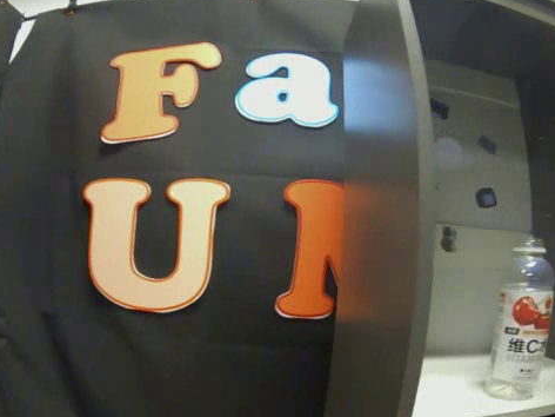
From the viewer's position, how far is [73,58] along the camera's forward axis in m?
0.371

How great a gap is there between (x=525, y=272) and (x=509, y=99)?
8.89 inches

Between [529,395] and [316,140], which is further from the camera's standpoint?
[316,140]

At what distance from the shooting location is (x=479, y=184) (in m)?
0.275

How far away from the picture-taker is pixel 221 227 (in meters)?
0.323

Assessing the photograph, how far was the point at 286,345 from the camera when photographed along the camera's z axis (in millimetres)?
309

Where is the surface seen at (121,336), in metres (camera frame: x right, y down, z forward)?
(-0.145, 0.132, 0.309)

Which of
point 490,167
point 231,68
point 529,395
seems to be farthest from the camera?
point 231,68

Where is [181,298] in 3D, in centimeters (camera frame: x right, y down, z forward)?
(-8.4, 8.8, 31.1)

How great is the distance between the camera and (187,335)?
12.13 inches

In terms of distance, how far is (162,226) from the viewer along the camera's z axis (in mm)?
324

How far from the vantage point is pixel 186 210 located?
32.3 cm

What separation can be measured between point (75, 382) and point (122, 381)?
65 millimetres

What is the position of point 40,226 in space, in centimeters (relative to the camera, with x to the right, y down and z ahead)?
(-24.6, 1.3, 33.7)

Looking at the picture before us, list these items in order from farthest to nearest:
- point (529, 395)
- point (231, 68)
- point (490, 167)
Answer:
point (231, 68) > point (490, 167) > point (529, 395)

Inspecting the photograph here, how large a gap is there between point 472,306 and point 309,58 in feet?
0.995

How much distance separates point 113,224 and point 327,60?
0.916 feet

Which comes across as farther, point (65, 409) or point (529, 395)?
point (65, 409)

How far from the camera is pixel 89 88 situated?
1.174ft

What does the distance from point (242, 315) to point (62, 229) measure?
205 mm

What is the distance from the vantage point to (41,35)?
1.265 ft

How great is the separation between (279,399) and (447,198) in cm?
24.5

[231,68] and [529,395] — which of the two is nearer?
[529,395]
